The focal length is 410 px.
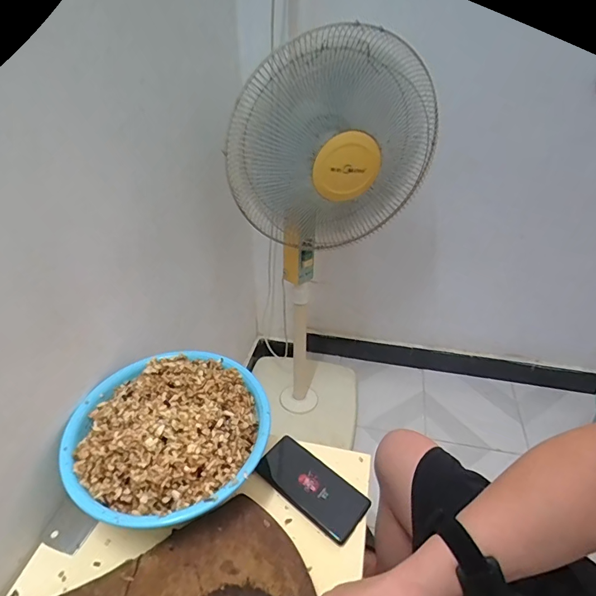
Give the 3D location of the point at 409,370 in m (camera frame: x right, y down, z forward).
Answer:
(0.369, 0.239, 1.355)

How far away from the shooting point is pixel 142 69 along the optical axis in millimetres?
562

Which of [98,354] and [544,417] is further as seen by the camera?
[544,417]

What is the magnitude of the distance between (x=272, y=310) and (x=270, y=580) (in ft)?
2.810

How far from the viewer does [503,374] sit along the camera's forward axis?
1301 millimetres

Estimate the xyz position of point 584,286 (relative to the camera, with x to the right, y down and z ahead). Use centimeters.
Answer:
(88.1, -3.7, 125.7)

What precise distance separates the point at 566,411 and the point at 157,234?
1.259m

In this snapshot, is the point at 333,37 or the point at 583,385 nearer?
the point at 333,37

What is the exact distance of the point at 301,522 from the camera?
1.809 ft

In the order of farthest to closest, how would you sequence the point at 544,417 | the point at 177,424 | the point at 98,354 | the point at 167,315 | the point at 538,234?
the point at 544,417 → the point at 538,234 → the point at 167,315 → the point at 98,354 → the point at 177,424

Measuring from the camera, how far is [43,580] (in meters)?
0.496

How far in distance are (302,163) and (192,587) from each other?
2.021ft

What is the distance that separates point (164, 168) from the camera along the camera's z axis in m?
0.666

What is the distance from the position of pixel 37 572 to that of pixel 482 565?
1.685 ft

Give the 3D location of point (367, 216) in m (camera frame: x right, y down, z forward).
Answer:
(0.145, -0.169, 0.851)

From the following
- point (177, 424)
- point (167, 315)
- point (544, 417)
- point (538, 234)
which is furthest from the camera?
point (544, 417)

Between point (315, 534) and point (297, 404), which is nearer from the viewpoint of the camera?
point (315, 534)

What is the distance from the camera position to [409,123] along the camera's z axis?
28.77 inches

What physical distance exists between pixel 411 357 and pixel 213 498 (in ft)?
3.235

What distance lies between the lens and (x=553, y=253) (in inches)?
45.81

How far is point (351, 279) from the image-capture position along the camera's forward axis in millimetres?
1277

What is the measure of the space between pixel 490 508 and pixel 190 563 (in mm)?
342

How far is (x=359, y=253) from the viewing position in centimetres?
120.6
